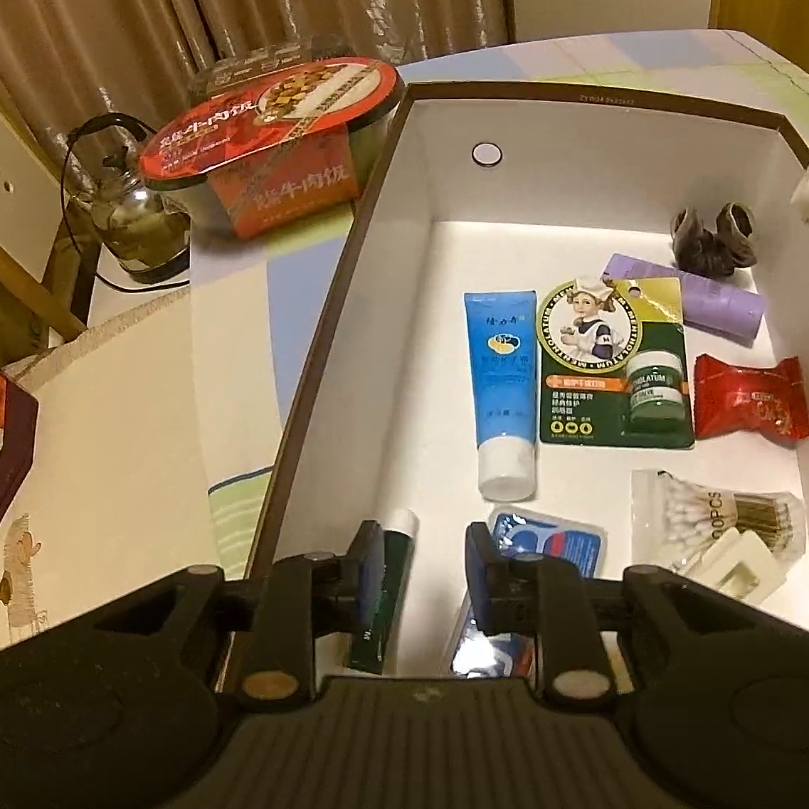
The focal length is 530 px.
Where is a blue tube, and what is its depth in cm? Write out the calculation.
Location: (502, 378)
Edge pixels: (473, 398), (537, 395)
Size in the image = sqrt((537 - 473)^2 + (398 - 395)^2) = 64 px
Actual size ≈ 3.3 cm
Depth = focal length * actual size / size in the image = 530 * 3.3 / 64 = 27.3 cm
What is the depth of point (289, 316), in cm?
34.4
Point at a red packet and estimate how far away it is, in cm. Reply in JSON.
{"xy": [751, 399], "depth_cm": 24.6}
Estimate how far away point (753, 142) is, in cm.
25.6
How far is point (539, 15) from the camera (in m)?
1.062
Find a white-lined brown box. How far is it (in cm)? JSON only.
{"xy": [580, 90], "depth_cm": 26.1}
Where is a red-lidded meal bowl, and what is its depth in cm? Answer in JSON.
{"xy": [275, 122], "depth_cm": 31.9}
